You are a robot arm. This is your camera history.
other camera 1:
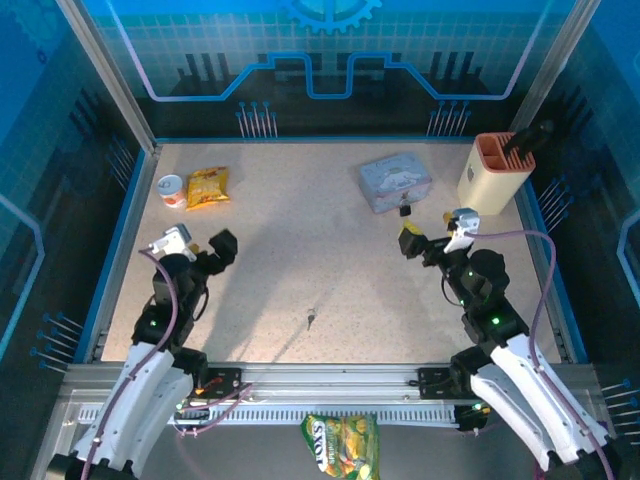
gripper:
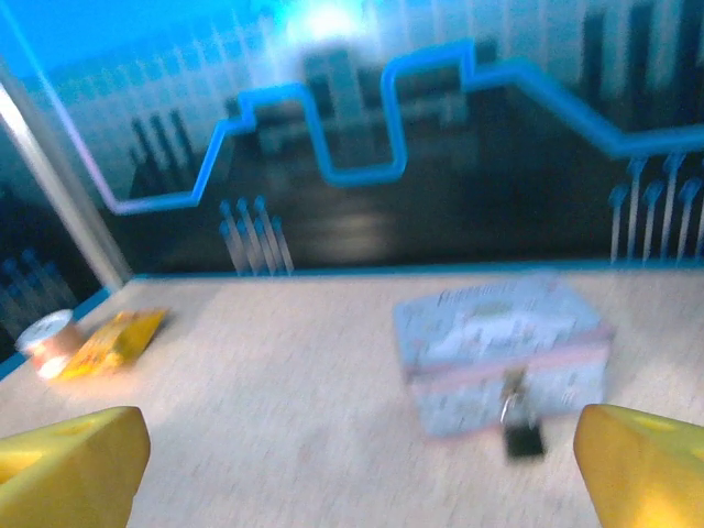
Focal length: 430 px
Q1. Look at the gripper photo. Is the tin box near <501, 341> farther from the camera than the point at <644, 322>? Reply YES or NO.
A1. NO

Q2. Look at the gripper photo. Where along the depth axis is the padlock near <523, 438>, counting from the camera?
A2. 35.3cm

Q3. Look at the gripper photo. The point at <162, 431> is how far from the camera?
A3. 48.8cm

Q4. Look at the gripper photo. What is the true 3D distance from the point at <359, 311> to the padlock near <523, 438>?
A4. 29.2cm

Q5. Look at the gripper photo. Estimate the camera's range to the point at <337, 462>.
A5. 40.1cm

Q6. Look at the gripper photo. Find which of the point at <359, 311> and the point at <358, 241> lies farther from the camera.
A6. The point at <358, 241>

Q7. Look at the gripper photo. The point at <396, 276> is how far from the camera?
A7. 65.5cm

